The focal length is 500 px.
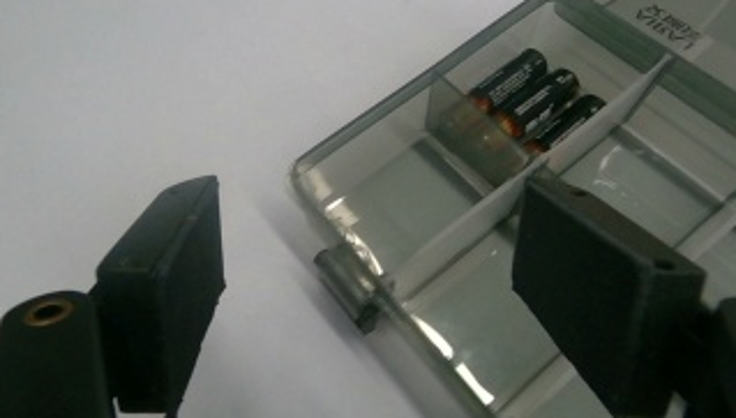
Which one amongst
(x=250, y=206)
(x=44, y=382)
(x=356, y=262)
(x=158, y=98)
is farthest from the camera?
(x=158, y=98)

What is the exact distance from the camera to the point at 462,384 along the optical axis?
0.159 meters

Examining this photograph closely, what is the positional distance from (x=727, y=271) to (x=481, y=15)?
14.5 cm

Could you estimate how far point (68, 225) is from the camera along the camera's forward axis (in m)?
0.199

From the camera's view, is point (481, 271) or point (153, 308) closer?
point (153, 308)

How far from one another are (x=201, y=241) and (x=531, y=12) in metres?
0.169

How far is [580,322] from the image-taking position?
85 millimetres

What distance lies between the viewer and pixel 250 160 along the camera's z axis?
21.0 centimetres

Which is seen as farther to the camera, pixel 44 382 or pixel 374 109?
pixel 374 109

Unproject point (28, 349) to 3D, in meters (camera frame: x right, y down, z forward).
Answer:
(-0.041, 0.017, 0.057)

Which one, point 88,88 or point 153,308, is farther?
point 88,88

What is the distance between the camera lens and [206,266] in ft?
0.290

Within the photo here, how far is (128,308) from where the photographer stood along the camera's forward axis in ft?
0.219

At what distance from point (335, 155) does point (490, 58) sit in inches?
2.98

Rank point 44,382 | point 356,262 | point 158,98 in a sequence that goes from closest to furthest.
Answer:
point 44,382 → point 356,262 → point 158,98

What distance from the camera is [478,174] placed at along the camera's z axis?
20.4 centimetres

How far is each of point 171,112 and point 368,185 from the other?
98 millimetres

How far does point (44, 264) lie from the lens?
192mm

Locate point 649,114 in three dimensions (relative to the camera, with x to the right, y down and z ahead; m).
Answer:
(0.115, -0.039, 0.214)

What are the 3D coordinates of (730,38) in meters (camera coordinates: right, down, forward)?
(0.157, -0.074, 0.229)

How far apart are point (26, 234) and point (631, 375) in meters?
0.218

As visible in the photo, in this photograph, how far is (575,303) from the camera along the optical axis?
0.281 feet

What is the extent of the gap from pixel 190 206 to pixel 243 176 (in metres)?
0.125
